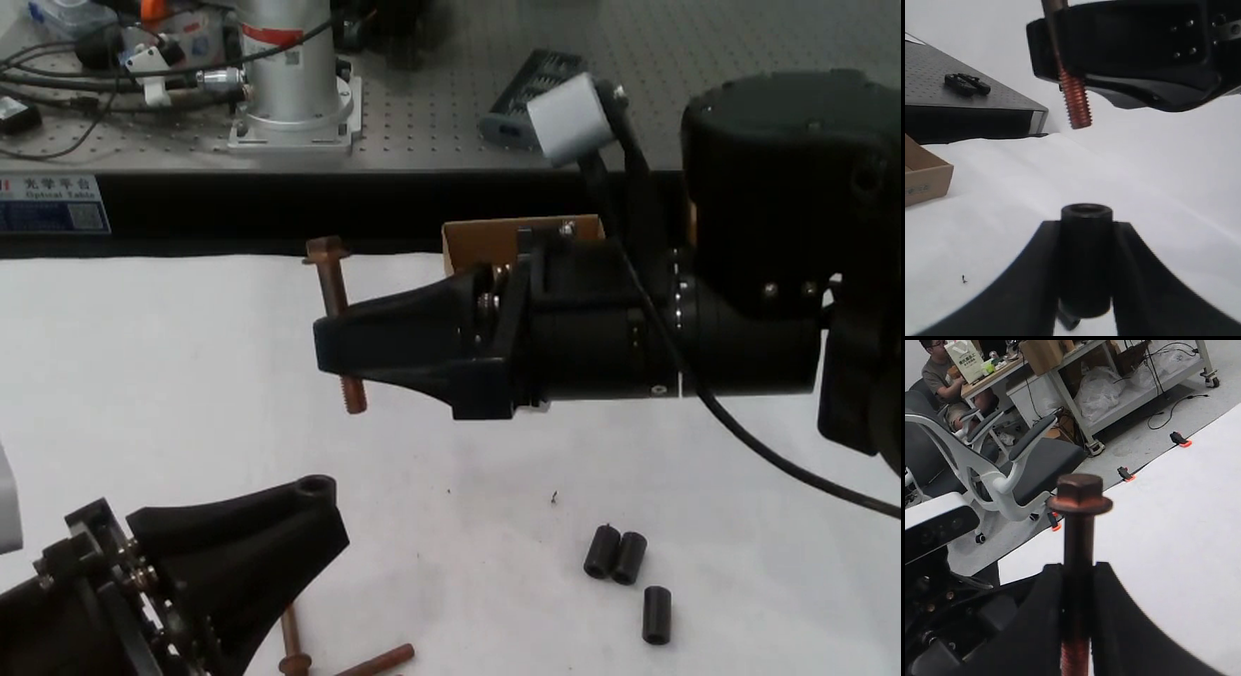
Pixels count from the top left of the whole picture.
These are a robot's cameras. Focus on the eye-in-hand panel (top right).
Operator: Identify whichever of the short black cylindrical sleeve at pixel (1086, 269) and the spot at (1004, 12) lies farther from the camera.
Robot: the spot at (1004, 12)
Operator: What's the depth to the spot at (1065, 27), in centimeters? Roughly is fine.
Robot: roughly 12 centimeters
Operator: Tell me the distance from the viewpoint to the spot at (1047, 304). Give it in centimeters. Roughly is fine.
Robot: roughly 9 centimeters
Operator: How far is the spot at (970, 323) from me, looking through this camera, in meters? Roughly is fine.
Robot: roughly 0.06 meters
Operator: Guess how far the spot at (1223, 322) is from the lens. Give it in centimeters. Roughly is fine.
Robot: roughly 6 centimeters
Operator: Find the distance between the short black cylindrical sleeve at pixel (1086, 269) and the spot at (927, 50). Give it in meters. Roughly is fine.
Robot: roughly 1.21 meters
